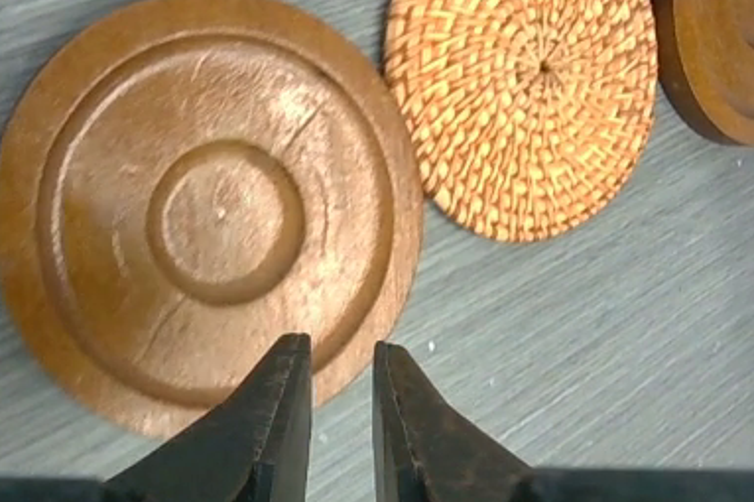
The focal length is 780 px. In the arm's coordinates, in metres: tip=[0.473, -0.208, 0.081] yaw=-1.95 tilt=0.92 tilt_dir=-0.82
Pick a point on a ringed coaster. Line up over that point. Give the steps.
Ringed coaster: pixel (205, 207)
Spot straight below the gripper: (241, 317)
Gap right in the picture ≈ -0.009 m
Gap up in the picture ≈ 0.027 m
Picture right, in the arm's axes = (cos(yaw), sin(yaw)) = (cos(-1.95), sin(-1.95)) = (-0.370, -0.929)
Picture up, in the arm's axes = (-sin(yaw), cos(yaw)) = (0.929, -0.370)
Move = gap right * picture right + gap up * picture up = -0.009 * (-0.370, -0.929) + 0.027 * (0.929, -0.370) = (0.028, -0.002) m
Target = tip + move = (0.473, -0.208) + (0.028, -0.002) = (0.501, -0.210) m
Length of the move = sqrt(0.028^2 + (-0.002)^2) = 0.028 m
Already lined up (within 0.02 m)? 0.028 >= 0.02, so no
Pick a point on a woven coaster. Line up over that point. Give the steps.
Woven coaster: pixel (524, 58)
Spot straight below the gripper: (241, 317)
Gap right in the picture ≈ 0.089 m
Gap up in the picture ≈ 0.072 m
Picture right, in the arm's axes = (cos(yaw), sin(yaw)) = (cos(-1.95), sin(-1.95)) = (-0.370, -0.929)
Picture up, in the arm's axes = (-sin(yaw), cos(yaw)) = (0.929, -0.370)
Move = gap right * picture right + gap up * picture up = 0.089 * (-0.370, -0.929) + 0.072 * (0.929, -0.370) = (0.034, -0.109) m
Target = tip + move = (0.473, -0.208) + (0.034, -0.109) = (0.507, -0.317) m
Length of the move = sqrt(0.034^2 + (-0.109)^2) = 0.114 m
Already lined up (within 0.02 m)? 0.114 >= 0.02, so no
